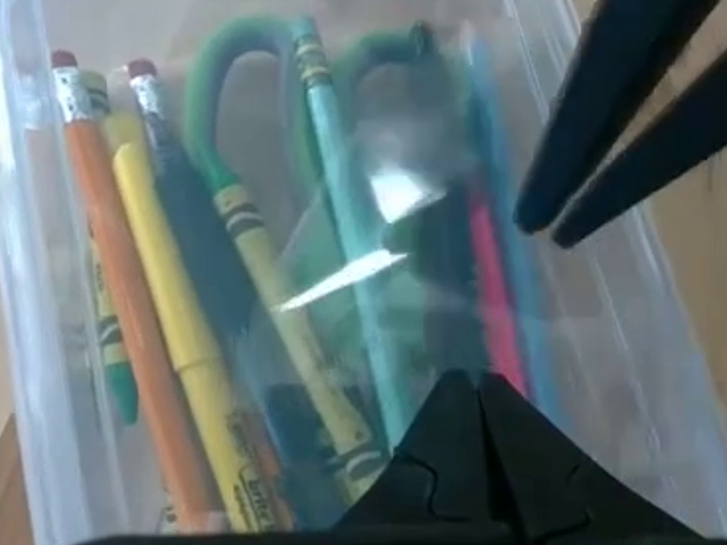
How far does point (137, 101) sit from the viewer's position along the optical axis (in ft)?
0.564

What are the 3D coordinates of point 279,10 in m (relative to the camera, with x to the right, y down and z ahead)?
(-0.022, -0.071, 0.180)

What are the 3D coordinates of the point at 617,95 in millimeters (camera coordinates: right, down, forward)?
(36, -25, 87)

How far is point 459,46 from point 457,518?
146mm

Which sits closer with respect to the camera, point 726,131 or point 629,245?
point 726,131

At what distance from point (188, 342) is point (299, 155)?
2.14 inches

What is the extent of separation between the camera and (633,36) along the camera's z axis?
83mm

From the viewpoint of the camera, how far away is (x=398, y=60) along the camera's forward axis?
0.175 metres

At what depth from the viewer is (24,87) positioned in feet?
0.561

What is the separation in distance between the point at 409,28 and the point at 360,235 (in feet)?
0.203

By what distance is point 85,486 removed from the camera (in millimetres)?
148

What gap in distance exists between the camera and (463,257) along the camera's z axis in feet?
0.522

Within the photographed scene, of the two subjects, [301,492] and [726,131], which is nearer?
[726,131]

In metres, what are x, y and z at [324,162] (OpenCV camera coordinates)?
(-0.009, -0.028, 0.166)

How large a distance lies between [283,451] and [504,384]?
0.067m

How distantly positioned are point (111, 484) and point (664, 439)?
13.2cm

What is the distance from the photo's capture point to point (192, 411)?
0.150 metres

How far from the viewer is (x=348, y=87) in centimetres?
17.2

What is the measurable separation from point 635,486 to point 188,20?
0.167 meters

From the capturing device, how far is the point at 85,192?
0.163 m
